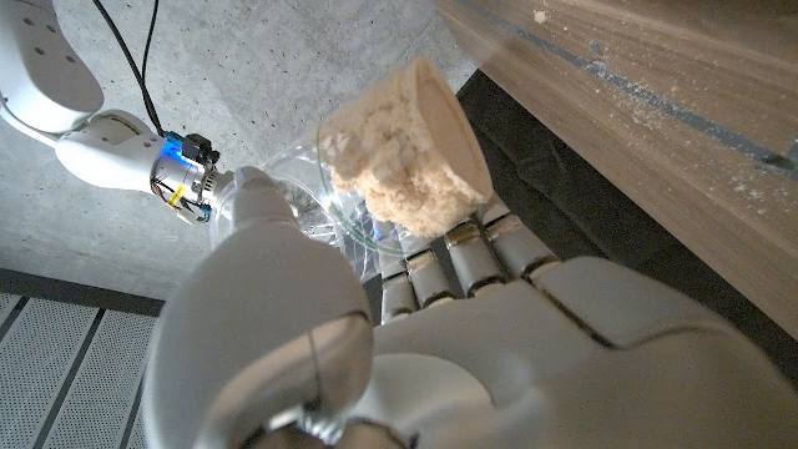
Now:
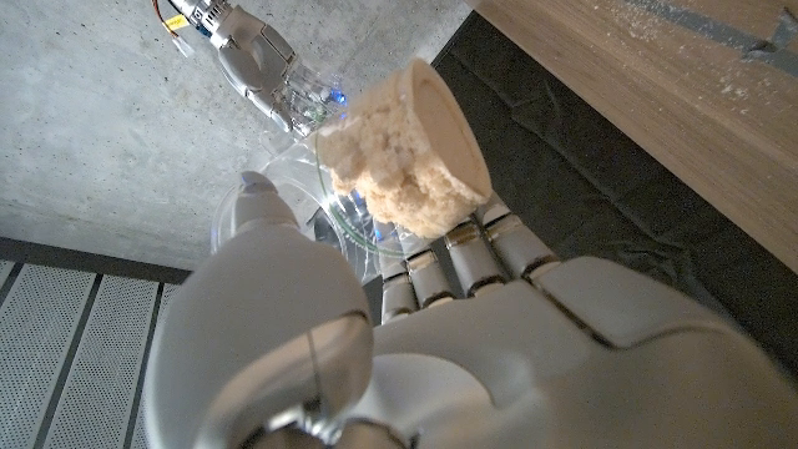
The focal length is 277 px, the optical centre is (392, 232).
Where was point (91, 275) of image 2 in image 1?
[94, 309]
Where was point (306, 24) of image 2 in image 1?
[318, 80]
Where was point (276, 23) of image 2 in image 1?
[290, 79]
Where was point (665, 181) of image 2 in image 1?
[679, 254]
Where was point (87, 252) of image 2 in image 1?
[93, 286]
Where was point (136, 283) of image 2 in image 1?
[137, 317]
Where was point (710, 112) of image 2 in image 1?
[723, 204]
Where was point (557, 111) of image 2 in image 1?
[563, 171]
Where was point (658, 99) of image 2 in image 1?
[667, 180]
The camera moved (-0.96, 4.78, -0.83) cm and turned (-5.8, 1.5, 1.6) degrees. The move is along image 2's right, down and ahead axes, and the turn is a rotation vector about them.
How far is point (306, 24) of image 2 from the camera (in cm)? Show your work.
Same point in image 1: (318, 80)
Lens distortion: small, but non-square pixels can throw off triangulation
Depth ≈ 77.5 cm
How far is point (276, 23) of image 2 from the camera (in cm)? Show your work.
Same point in image 1: (290, 79)
Lens distortion: small, but non-square pixels can throw off triangulation
Depth ≈ 75.3 cm
